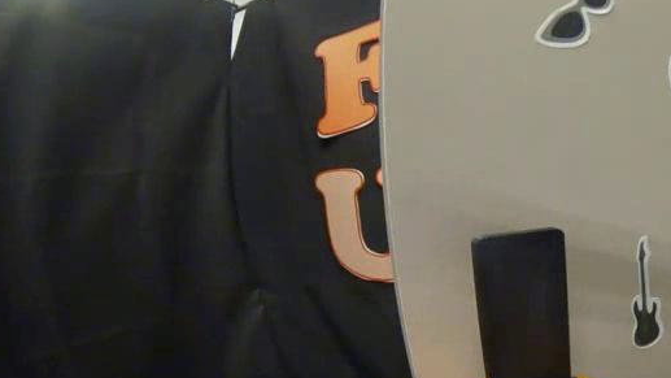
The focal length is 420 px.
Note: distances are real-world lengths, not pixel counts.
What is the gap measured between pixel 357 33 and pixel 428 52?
0.97 metres

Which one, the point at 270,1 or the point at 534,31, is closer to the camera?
the point at 534,31

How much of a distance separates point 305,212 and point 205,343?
50.2cm

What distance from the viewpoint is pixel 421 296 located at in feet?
0.48

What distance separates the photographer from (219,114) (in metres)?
1.31

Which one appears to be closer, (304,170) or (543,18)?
(543,18)

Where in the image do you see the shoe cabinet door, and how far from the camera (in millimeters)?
(592, 151), 148 millimeters

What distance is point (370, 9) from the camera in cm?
102.2

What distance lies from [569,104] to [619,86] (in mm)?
29

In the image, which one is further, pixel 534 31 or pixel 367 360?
pixel 367 360

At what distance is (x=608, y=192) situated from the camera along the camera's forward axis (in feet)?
0.48

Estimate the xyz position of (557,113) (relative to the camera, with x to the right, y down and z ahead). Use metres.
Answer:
(0.085, -0.036, 0.149)

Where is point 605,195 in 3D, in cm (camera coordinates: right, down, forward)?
(10.8, 0.2, 14.7)

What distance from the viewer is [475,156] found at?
0.15m

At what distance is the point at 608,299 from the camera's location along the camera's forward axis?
0.484 ft

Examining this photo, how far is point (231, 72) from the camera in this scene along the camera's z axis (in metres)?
1.39

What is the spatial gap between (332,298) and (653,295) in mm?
951

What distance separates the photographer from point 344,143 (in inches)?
40.35
